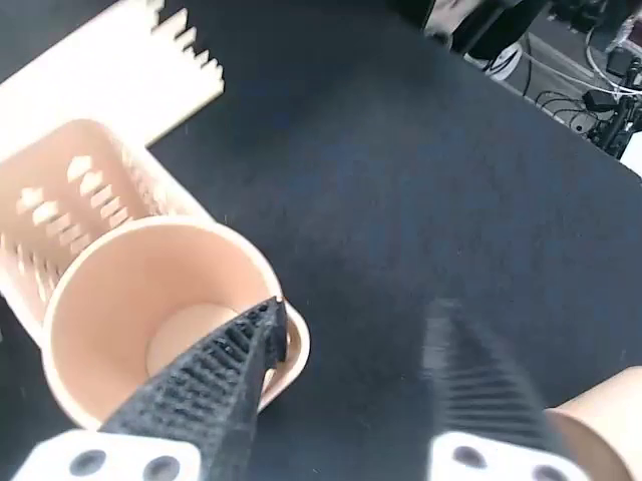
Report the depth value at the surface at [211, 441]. 8.2 centimeters
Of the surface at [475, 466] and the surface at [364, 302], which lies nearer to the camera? The surface at [475, 466]
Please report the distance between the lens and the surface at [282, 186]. 37.1 centimeters
